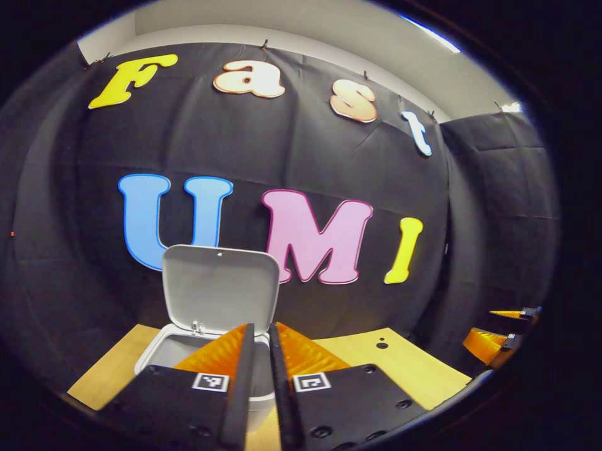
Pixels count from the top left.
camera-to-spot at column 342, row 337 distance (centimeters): 74.0
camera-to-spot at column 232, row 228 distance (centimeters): 51.3
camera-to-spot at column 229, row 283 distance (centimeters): 29.2
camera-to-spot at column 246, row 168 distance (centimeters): 50.8
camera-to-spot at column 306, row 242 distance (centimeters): 58.7
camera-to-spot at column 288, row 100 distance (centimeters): 53.7
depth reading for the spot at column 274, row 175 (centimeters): 54.0
